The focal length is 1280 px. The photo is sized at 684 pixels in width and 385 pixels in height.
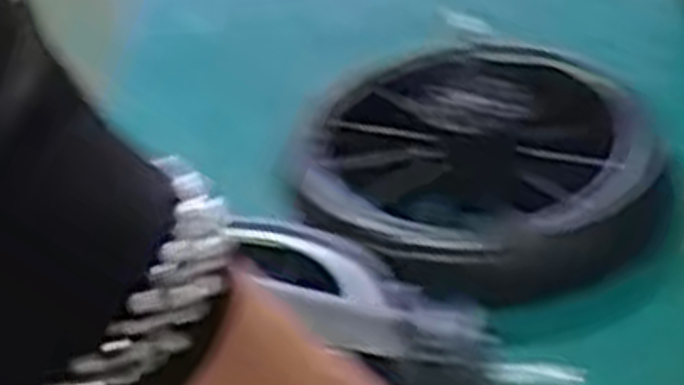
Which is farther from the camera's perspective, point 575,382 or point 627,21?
point 627,21

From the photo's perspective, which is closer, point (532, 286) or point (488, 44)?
point (532, 286)

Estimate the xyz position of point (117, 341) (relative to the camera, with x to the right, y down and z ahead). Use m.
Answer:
(-0.042, 0.028, 0.248)

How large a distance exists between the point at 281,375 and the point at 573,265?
0.436 metres

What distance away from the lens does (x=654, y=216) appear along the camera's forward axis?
70.8 centimetres

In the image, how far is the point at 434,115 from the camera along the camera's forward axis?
0.751 meters

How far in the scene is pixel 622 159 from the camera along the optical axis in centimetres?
73.1

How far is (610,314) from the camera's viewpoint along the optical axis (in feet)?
2.176

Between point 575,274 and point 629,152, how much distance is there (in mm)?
91

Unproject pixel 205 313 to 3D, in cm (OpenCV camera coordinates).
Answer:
(-2.7, 2.4, 25.7)

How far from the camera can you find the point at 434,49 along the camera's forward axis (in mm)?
824

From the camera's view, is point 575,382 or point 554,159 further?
point 554,159

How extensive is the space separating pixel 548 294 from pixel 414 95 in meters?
0.170

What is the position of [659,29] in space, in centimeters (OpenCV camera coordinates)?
(22.2, -11.5, 88.0)

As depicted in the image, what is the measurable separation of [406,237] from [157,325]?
447 millimetres

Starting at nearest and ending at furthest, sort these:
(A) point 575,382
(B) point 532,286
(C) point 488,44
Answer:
(A) point 575,382 → (B) point 532,286 → (C) point 488,44

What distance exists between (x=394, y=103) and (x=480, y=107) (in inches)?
2.38

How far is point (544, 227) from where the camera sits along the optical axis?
699 millimetres

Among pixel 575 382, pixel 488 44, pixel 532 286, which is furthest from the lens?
pixel 488 44

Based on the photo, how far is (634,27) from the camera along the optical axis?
88.3 centimetres

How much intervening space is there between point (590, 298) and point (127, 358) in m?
0.460

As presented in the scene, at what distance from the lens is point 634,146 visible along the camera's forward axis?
0.730 metres

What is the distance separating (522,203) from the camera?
0.721 m
